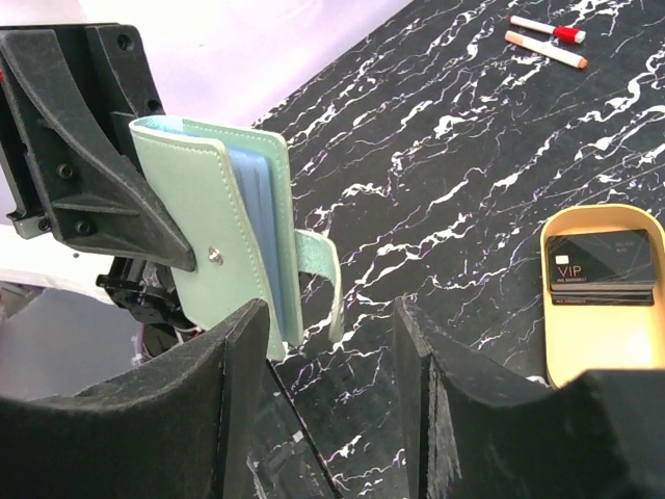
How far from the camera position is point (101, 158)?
0.203m

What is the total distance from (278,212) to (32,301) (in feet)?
2.426

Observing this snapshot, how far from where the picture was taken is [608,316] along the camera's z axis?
399 millimetres

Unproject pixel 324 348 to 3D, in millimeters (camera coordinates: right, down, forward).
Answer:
(-8, 111, 502)

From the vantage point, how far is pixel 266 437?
0.481 m

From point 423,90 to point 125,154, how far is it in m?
0.501

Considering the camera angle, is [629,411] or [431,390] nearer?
[629,411]

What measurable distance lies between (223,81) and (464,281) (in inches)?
20.03

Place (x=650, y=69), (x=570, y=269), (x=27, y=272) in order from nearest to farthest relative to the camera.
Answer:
(x=570, y=269) → (x=27, y=272) → (x=650, y=69)

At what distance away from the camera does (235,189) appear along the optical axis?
0.159m

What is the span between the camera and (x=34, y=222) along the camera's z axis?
22.9 centimetres

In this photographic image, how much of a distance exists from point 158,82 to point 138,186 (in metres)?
0.557

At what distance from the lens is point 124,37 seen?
224mm

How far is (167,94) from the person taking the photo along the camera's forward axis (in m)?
0.704

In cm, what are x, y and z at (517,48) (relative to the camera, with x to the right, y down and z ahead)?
(25.4, -27.5, 60.4)

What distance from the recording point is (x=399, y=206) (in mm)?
554

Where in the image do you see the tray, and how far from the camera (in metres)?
(617, 338), 0.388 metres

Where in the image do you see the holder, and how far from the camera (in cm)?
(211,239), 18.8 cm
